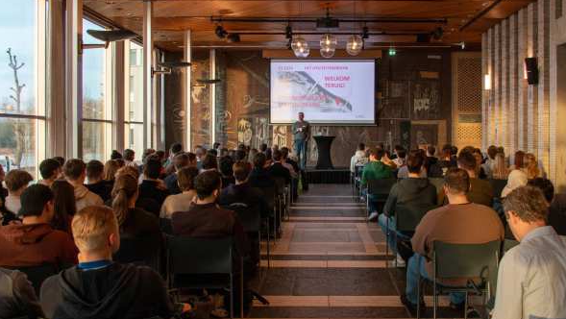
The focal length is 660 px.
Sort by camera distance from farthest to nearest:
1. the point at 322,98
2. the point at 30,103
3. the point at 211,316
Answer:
the point at 322,98 > the point at 30,103 > the point at 211,316

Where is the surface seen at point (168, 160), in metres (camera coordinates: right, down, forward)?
(-1.79, 0.02, 10.32)

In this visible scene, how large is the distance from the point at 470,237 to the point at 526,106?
1060cm

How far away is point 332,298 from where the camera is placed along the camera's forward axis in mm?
5850

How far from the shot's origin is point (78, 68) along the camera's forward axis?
9.46 metres

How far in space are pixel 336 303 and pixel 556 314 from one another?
3186 millimetres

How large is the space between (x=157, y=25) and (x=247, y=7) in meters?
3.33

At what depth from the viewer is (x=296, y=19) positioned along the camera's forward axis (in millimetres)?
15707

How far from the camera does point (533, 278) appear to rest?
2.60 m

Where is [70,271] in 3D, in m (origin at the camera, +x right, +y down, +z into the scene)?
(-0.85, 0.45, 2.64)

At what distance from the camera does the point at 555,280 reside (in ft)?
8.52

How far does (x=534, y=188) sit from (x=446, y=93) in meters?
19.1

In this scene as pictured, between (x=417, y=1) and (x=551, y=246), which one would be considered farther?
(x=417, y=1)

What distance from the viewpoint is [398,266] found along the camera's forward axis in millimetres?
7102

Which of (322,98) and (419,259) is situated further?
(322,98)

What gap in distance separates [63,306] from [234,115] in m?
19.4

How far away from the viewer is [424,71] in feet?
70.6

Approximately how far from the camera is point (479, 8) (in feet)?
46.5

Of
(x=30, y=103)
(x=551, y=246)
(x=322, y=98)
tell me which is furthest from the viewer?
(x=322, y=98)

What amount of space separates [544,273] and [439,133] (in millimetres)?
19355

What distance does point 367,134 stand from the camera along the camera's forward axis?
21452 mm

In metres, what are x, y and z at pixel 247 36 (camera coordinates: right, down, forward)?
(-1.00, -3.47, 18.54)

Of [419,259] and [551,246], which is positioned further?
[419,259]
